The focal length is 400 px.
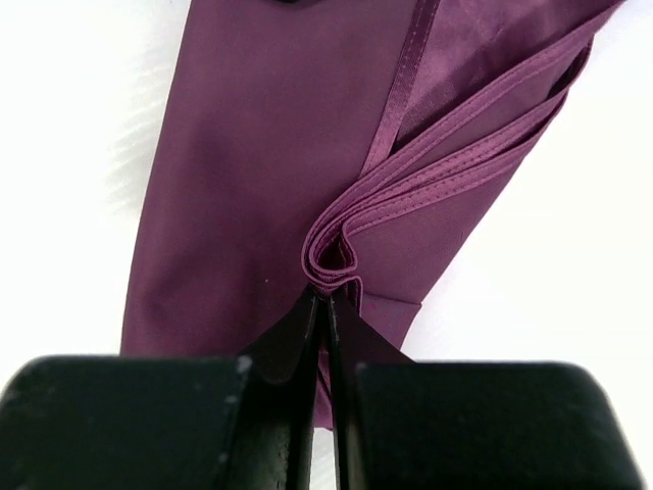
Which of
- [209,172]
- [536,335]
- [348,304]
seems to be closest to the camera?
[348,304]

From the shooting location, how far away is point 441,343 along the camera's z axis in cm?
18.1

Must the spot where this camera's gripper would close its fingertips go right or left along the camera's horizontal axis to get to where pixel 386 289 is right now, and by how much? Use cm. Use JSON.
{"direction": "right", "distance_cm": 2.7}

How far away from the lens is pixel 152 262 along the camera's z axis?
0.141 metres

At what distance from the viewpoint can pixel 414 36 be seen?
0.163 meters

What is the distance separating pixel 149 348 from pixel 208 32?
0.116m

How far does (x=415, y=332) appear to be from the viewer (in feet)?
0.580

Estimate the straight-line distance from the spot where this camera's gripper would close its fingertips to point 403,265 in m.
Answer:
0.039

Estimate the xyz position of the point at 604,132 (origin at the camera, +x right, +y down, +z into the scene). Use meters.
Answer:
(0.143, -0.058, 0.204)

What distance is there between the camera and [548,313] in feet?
0.653

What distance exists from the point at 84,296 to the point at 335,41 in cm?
13.2

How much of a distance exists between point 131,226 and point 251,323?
55 mm

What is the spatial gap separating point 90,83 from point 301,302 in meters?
0.103

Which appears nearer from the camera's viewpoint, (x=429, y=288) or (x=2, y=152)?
(x=2, y=152)

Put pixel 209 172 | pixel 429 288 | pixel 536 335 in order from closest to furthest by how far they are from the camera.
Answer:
pixel 209 172 < pixel 429 288 < pixel 536 335

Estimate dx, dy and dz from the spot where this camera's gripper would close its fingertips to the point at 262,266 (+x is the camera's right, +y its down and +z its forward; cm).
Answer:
(-2.2, -1.0, 0.1)

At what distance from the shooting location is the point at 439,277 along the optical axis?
0.177m

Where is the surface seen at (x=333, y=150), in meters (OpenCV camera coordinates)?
(0.002, -0.036, 0.154)

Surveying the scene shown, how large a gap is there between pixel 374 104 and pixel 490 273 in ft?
0.309

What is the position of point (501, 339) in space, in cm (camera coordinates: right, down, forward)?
(8.3, 4.6, 19.1)

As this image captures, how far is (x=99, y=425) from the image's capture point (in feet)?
0.100

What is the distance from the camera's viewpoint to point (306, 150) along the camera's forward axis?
152mm

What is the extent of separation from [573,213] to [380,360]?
6.71 inches

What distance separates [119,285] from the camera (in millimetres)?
140

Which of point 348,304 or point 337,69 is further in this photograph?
point 337,69

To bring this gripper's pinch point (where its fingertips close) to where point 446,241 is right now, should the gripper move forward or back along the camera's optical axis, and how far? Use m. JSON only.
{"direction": "forward", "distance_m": 0.026}

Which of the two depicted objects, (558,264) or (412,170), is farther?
(558,264)
